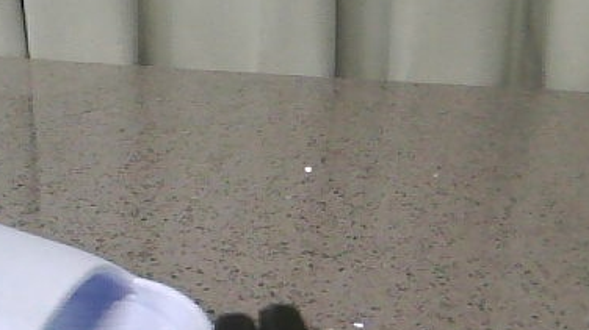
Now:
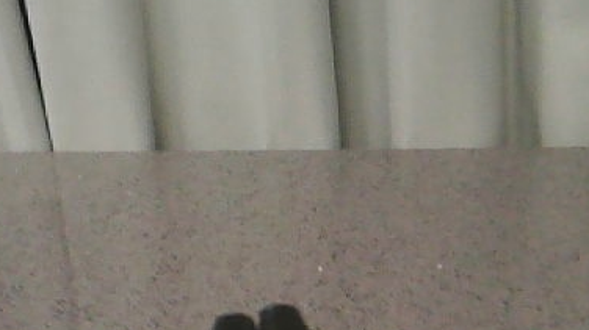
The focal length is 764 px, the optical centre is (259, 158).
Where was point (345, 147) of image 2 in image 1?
[340, 75]
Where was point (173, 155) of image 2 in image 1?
[157, 70]
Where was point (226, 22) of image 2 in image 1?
out of view
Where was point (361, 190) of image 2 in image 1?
[354, 110]
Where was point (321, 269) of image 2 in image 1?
[309, 170]
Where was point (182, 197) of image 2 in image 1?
[163, 104]
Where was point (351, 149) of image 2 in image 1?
[347, 77]
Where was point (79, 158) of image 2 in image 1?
[56, 65]
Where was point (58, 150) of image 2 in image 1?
[36, 58]
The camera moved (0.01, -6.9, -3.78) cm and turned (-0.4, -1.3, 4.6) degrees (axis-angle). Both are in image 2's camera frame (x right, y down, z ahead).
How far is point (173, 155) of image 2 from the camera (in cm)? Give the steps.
Same point in image 1: (157, 70)
Lens distortion: small
Corrected for the turn = (157, 70) rotated by (0.4, 1.3, -4.6) degrees = (168, 73)
Parallax in y = 73 − 155 = -82 px
Pixels from centre = 73 − 158 = -85 px
Depth = (focal length × move down − pixels from centre × move ahead) / parallax = (764 × (-6.9) − (-85) × (-3.78)) / (-82) = (-5271.6 − 321.3) / (-82) = -5592.9 / (-82) = 68.2 cm
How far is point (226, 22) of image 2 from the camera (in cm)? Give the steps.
Same point in image 1: out of view, so can't triangulate
Depth ≈ 66.6 cm
